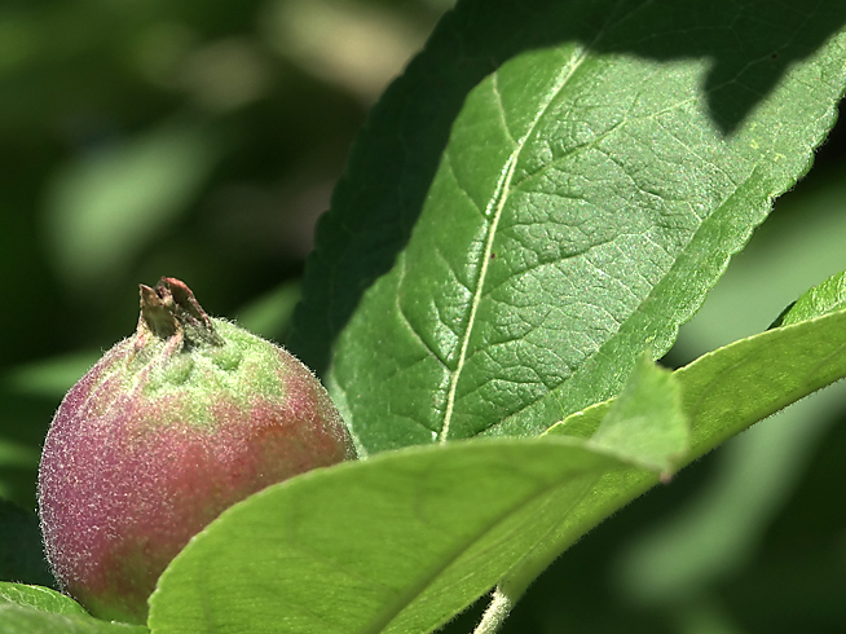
If I'm looking through this camera, how far away is the unripe apple seen at <172, 445>? (Unit: centimeters) Round it. Leave out the unit.
14
What depth does the camera see the green leaf seen at <368, 555> at? (Unit: centimeters) Round it. Leave out the unit.
13
